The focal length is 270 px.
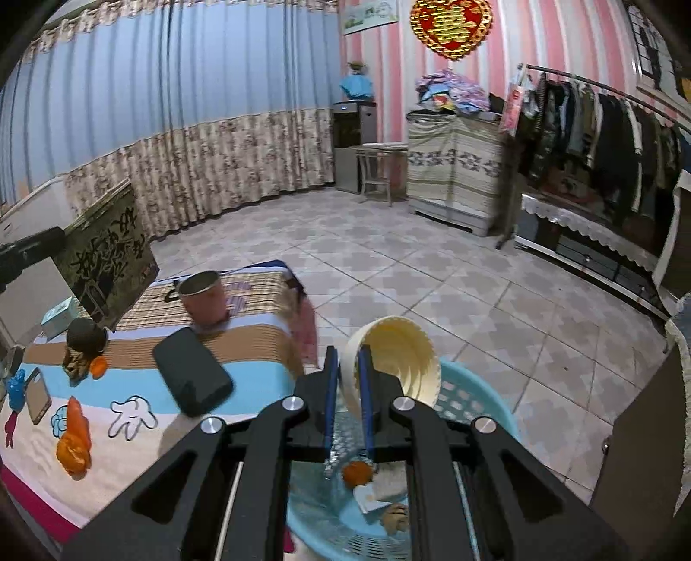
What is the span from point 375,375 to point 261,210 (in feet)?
8.418

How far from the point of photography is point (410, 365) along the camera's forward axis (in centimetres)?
15.6

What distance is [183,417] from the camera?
9.75 inches

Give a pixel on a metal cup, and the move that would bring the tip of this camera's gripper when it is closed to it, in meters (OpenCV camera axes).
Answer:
[203,298], offset (-0.209, -0.014, 0.220)

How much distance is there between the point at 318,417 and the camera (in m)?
0.075

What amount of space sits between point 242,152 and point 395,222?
164.4 centimetres

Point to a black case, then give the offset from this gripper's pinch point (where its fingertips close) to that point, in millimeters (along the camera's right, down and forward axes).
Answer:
[192,376], offset (-196, 82, 155)

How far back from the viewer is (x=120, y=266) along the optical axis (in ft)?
0.560

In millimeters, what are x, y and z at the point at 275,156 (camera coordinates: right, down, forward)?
(-739, -1334, 2499)

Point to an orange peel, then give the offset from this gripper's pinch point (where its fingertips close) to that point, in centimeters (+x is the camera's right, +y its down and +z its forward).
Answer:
(357, 473), offset (1.7, 26.8, 21.9)

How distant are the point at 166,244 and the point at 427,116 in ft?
7.742

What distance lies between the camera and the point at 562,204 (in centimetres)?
131.5

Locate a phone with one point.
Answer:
(37,395)

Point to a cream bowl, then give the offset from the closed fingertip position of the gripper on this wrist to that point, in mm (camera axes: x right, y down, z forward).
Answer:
(402, 358), offset (33, 9, 25)

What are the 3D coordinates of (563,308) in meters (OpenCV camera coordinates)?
(1.164, 0.135, 1.073)

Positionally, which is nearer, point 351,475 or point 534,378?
point 351,475

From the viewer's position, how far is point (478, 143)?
1469 millimetres

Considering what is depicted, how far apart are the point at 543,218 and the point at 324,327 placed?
1.596 m

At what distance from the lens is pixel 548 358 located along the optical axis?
830 millimetres

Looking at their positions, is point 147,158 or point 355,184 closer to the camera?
point 147,158

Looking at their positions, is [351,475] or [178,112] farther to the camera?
[178,112]

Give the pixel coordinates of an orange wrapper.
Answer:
(76, 440)

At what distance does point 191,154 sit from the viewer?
6.264 ft
